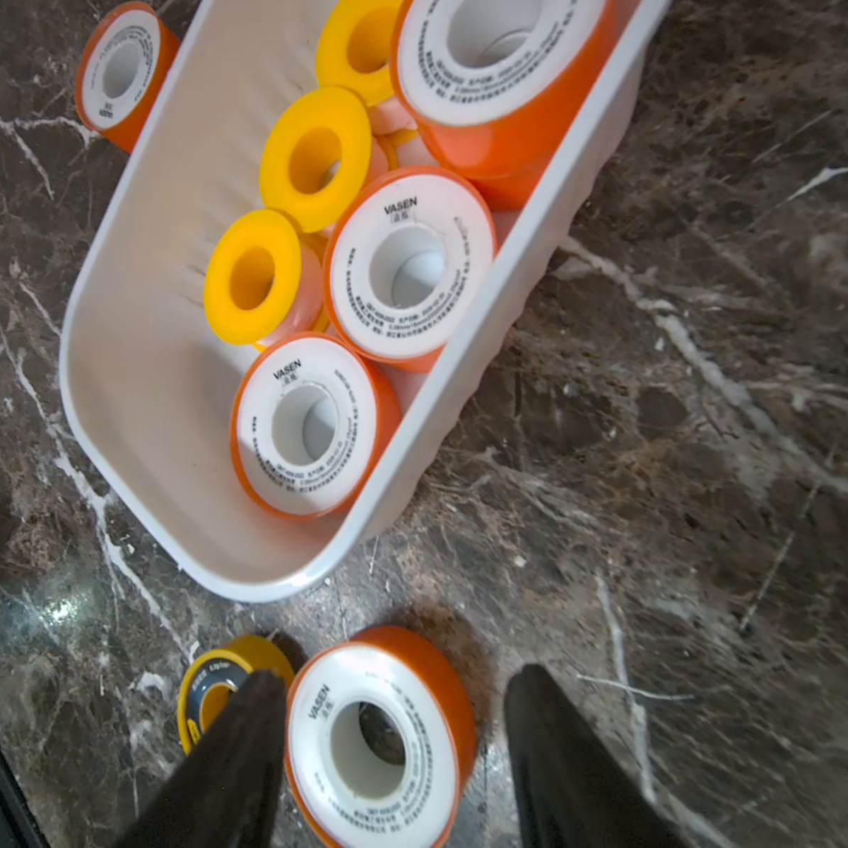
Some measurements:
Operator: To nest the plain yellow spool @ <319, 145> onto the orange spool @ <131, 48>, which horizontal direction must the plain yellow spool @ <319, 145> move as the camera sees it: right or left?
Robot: left
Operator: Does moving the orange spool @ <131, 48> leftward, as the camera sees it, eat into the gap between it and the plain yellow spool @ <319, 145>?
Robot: no
